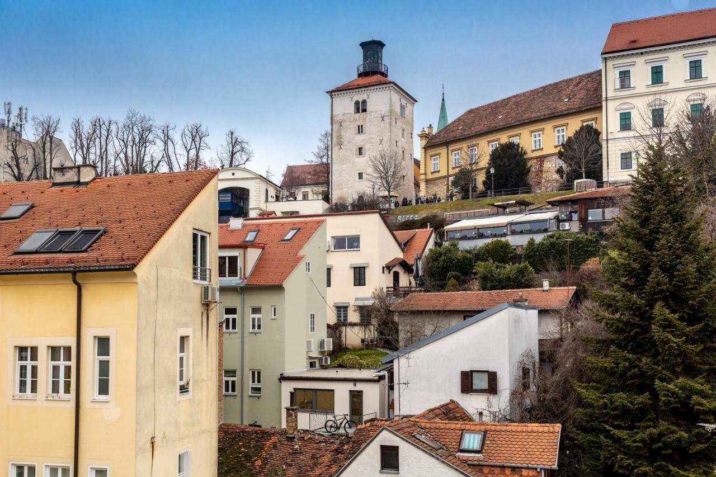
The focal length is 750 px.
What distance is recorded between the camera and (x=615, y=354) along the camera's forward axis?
20.7 meters

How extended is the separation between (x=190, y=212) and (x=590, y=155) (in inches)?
2168

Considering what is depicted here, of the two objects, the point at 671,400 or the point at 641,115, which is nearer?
the point at 671,400

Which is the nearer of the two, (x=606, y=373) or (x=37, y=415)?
(x=37, y=415)

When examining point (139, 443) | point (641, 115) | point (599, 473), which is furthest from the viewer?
point (641, 115)

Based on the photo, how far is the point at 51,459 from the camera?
17688 millimetres

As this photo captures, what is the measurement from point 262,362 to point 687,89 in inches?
1923

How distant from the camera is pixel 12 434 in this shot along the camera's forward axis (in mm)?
17984

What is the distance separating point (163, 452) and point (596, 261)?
30892mm

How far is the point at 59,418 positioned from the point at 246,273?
16089 mm

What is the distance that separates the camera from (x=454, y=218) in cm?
6056

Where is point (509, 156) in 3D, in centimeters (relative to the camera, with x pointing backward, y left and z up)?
(-7438, -1501, 815)

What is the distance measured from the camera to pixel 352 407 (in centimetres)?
2975

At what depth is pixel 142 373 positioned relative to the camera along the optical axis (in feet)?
57.7

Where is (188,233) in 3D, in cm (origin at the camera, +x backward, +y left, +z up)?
(-1980, 447, 13)

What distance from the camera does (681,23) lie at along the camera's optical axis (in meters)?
66.1

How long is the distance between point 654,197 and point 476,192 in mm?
56008

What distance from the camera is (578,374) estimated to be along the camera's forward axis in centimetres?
2480

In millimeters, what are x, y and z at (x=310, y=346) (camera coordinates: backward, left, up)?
(-34719, 2214, -5024)

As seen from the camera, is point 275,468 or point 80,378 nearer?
point 80,378

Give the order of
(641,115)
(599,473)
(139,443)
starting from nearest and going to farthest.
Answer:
1. (139,443)
2. (599,473)
3. (641,115)

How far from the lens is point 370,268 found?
46.0m

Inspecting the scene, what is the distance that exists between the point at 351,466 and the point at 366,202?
59.0 meters
